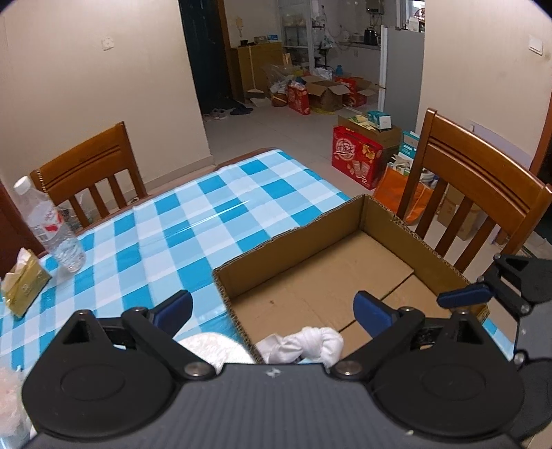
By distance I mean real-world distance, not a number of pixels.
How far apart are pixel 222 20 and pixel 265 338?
3877 mm

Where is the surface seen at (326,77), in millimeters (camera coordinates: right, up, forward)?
(705, 2056, 2952)

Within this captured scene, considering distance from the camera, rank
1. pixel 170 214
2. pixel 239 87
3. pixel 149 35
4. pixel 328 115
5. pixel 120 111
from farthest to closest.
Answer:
pixel 239 87 → pixel 328 115 → pixel 120 111 → pixel 149 35 → pixel 170 214

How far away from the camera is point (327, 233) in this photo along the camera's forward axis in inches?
14.29

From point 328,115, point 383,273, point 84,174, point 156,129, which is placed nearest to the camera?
point 383,273

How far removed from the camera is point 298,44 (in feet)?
10.039

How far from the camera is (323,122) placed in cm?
257.6

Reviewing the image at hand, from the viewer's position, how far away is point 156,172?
1909 mm

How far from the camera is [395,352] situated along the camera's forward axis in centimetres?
6.6

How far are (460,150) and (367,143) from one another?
1.104 m

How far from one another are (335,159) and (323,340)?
178.2 cm

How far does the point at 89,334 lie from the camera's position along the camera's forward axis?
0.224 ft

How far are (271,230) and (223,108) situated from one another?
10.564 feet

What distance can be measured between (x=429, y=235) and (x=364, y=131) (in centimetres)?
80.0

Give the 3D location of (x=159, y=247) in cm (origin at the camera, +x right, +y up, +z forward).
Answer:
(-20.7, -2.8, 43.3)

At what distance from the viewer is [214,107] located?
318.8 cm

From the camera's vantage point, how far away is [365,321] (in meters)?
0.119

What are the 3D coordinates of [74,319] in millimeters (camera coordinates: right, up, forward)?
(-73, -32, 70)

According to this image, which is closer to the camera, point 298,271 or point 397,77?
point 298,271

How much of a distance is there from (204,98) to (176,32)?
202.6 centimetres

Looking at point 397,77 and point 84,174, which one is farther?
point 397,77

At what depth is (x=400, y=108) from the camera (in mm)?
1687

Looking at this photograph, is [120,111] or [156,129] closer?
[120,111]
